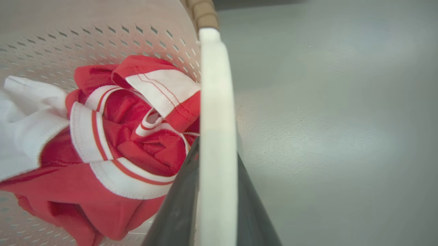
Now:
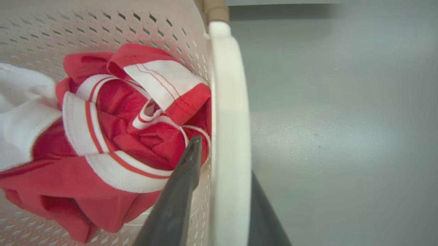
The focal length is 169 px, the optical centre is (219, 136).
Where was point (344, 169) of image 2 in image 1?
[338, 169]
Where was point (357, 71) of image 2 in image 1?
[341, 71]
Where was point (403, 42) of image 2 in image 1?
[384, 39]
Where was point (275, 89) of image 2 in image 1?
[262, 95]
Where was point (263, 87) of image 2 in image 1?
[250, 94]
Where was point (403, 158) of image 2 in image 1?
[399, 153]
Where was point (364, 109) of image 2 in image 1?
[353, 107]
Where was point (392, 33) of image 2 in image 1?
[372, 32]
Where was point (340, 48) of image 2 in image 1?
[322, 50]
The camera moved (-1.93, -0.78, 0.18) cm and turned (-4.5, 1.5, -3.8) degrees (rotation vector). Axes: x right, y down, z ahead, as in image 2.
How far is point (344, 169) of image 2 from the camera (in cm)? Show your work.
In image 1: (338, 169)
Lens distortion: small
With the camera's turn undone = (338, 169) rotated by (4.5, -1.5, 3.8) degrees = (328, 162)
Parallax in x = 328 - 344 = -16 px
Pixels from centre = 328 - 219 = 109 px
Depth = (focal length · move right - pixels from centre · move ahead) / parallax = (169 · (-1.93) - 109 · 0.18) / (-16) = (-326.17 - 19.62) / (-16) = -345.79 / (-16) = 21.6 cm
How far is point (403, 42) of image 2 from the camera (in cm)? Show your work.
In image 1: (384, 39)
Lens distortion: too large to triangulate
Depth ≈ 21.0 cm
